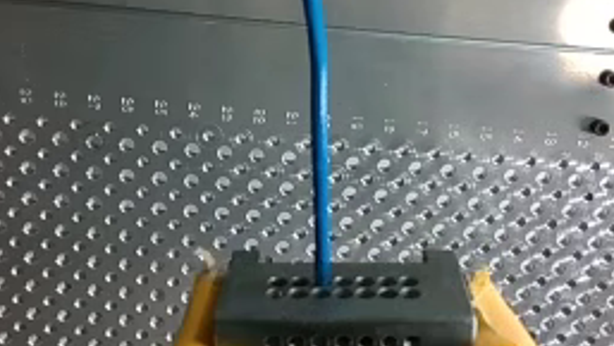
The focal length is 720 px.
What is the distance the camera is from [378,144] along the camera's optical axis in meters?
0.443

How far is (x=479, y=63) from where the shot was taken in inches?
16.85

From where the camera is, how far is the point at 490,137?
17.33 inches

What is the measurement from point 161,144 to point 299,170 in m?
0.087

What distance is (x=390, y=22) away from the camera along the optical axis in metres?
0.423

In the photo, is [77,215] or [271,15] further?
[77,215]

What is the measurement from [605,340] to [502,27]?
222 mm

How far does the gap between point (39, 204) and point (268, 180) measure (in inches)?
5.72

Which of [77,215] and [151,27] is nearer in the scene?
[151,27]

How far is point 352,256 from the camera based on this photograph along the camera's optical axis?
465 millimetres

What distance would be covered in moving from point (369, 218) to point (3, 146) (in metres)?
0.230

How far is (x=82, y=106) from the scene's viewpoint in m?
0.442

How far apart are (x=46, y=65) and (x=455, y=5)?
0.799ft

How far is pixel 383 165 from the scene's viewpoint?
1.476 feet

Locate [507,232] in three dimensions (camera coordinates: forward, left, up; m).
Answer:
(0.457, -0.129, -0.038)

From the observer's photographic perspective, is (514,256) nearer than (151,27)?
No

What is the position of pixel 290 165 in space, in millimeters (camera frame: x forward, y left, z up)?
(449, 10, 4)

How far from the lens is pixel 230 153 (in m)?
0.449

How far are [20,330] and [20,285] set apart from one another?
0.034 m

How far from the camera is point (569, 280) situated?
1.532ft

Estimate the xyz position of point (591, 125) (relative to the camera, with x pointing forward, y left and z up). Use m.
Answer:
(0.436, -0.173, 0.029)
